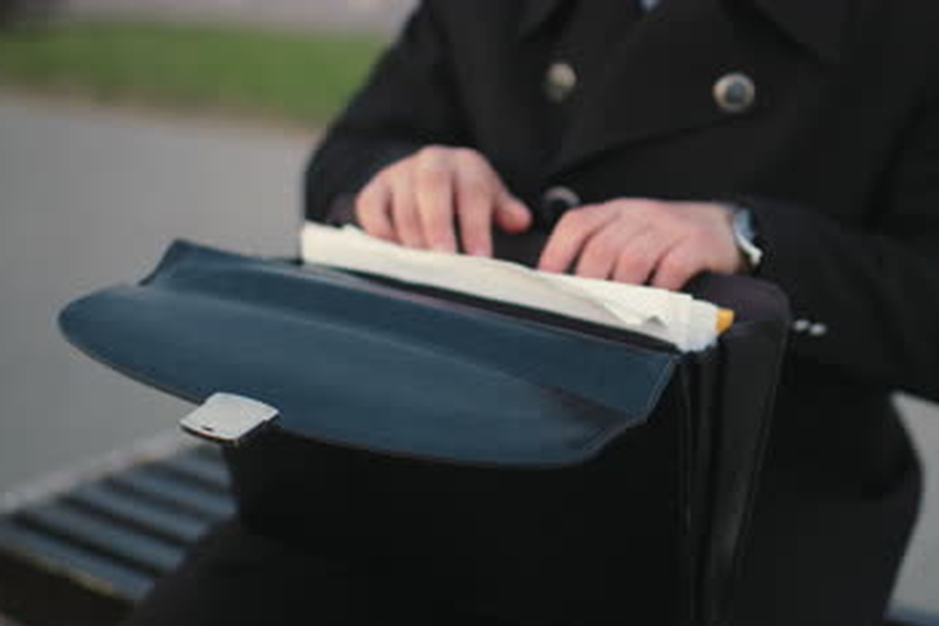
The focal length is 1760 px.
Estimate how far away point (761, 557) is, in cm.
133.8
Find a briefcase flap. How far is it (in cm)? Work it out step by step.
Location: (370, 359)
Endpoints: (65, 311), (654, 407)
Apparent span = sqrt((654 - 65)^2 + (407 - 311)^2) = 597 px
Real span ≈ 36.1 cm
Depth = focal length * real span / apparent span = 1760 * 36.1 / 597 = 106.4 cm
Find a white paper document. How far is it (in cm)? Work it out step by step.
Location: (525, 287)
Endpoints: (306, 239), (723, 325)
Apparent span = sqrt((723 - 306)^2 + (325 - 239)^2) = 426 px
Real span ≈ 26.8 cm
Depth = focal length * real span / apparent span = 1760 * 26.8 / 426 = 110.7 cm
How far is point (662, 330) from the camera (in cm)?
105.8
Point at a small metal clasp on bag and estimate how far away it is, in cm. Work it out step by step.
Location: (228, 418)
Endpoints: (180, 424), (279, 413)
Apparent span = sqrt((279 - 180)^2 + (424 - 413)^2) = 100 px
Real span ≈ 5.7 cm
Depth = focal length * real span / apparent span = 1760 * 5.7 / 100 = 100.3 cm
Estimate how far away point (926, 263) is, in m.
1.29
